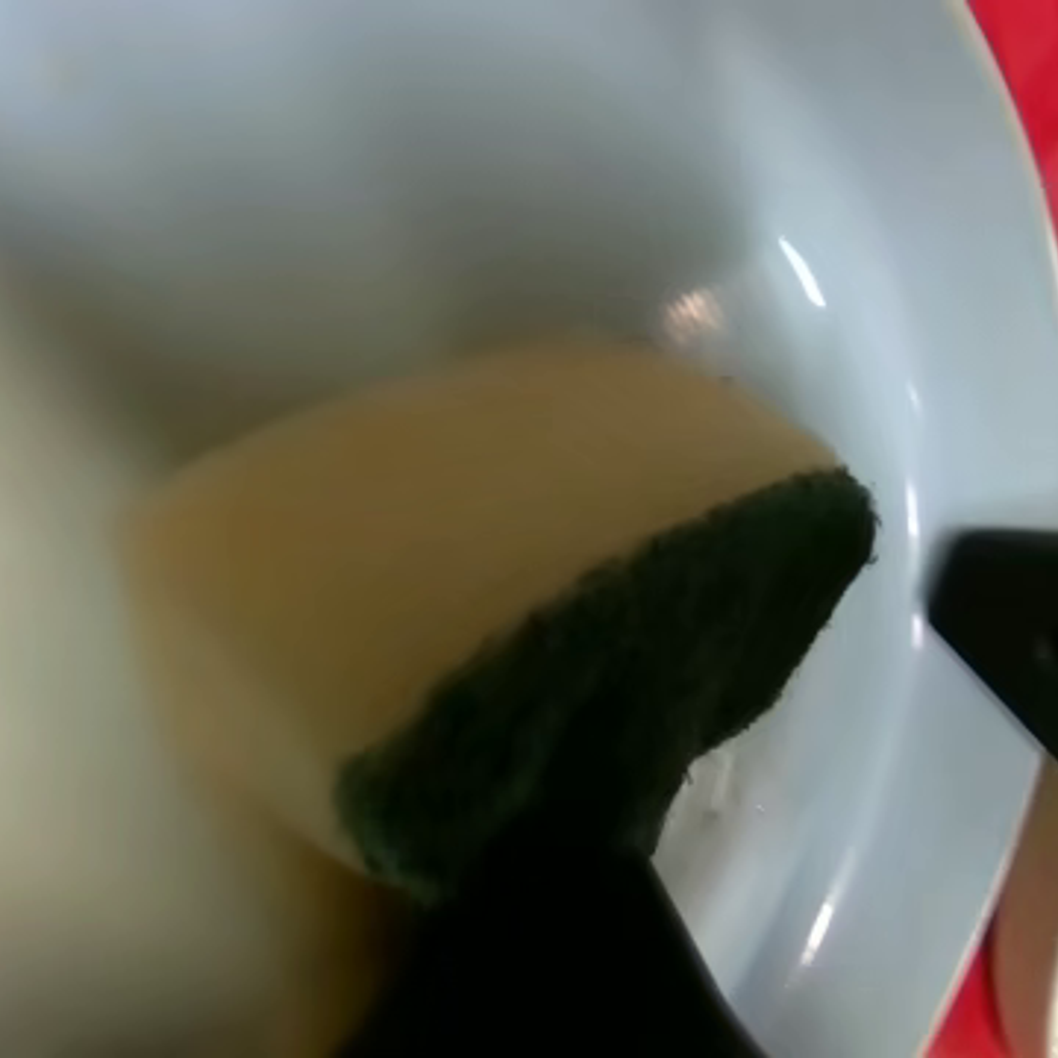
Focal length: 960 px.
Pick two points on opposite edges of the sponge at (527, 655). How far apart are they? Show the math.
True span ≈ 4.3 cm
Opposite edges: (458, 369), (571, 837)
Span in the image = √((571 - 458)² + (837 - 369)²) = 481 px
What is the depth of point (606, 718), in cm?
8.1
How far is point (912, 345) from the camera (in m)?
0.120
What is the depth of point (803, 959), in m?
0.149
